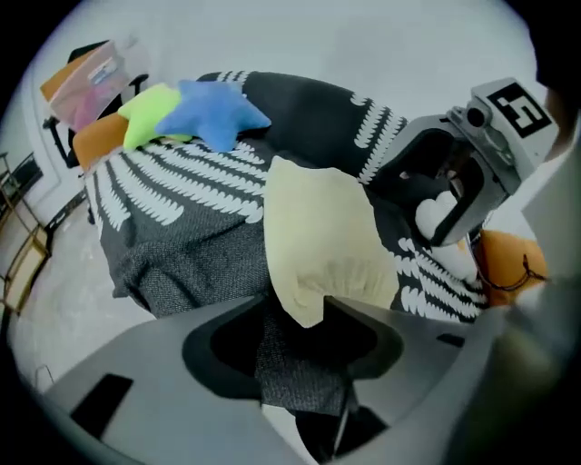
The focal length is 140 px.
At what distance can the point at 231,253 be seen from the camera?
17.3cm

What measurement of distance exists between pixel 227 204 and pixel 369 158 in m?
0.437

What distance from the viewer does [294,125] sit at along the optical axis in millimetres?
403

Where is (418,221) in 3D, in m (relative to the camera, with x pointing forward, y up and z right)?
(0.336, 0.034, 0.395)

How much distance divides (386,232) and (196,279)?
1.203 ft

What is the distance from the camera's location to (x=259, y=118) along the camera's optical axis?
38.3 cm

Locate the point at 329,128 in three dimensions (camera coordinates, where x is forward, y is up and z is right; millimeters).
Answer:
(374, 338, 120)

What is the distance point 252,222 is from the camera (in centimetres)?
21.1

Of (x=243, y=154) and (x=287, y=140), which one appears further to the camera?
(x=287, y=140)

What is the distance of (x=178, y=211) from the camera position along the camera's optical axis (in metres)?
0.186

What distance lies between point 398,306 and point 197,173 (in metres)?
0.456

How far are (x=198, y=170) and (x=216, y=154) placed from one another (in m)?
0.090

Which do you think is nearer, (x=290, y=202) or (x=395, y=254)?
(x=290, y=202)

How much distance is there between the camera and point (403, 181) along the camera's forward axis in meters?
0.362

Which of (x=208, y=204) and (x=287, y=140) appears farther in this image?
(x=287, y=140)

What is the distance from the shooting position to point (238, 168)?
300 mm

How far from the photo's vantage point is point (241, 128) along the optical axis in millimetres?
371

